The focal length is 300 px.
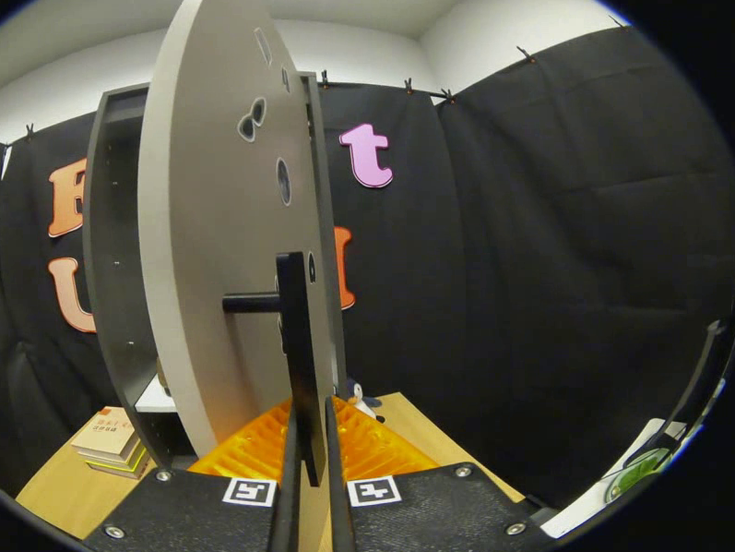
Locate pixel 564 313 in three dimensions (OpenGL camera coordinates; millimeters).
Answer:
(603, -125, -763)

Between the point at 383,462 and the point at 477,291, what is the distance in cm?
103.1

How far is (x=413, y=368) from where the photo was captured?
98.3cm

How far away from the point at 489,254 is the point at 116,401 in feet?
4.55

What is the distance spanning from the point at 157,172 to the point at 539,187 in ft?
3.28

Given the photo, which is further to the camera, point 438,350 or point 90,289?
point 438,350

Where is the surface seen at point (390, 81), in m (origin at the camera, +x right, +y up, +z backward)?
(0.175, 1.135, -1.252)

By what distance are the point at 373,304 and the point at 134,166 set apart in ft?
2.57

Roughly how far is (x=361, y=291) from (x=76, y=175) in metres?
1.08

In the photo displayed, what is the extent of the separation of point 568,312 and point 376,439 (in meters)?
0.89

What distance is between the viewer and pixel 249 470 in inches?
2.91

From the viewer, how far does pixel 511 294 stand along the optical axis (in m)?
0.92

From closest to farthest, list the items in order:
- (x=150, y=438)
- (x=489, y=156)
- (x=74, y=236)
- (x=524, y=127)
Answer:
1. (x=150, y=438)
2. (x=74, y=236)
3. (x=524, y=127)
4. (x=489, y=156)

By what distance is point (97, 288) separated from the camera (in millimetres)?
296

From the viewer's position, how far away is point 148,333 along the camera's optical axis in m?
0.48

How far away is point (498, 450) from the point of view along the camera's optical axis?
875mm

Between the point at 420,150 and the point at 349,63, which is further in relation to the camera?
the point at 349,63

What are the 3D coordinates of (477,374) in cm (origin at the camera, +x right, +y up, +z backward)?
(41.8, -40.7, -101.5)

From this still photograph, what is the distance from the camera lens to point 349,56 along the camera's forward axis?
3.906 ft

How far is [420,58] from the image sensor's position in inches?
53.58

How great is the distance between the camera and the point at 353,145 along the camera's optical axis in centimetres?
92.2

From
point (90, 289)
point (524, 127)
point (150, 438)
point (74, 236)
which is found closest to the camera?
point (90, 289)

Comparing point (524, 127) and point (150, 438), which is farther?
point (524, 127)
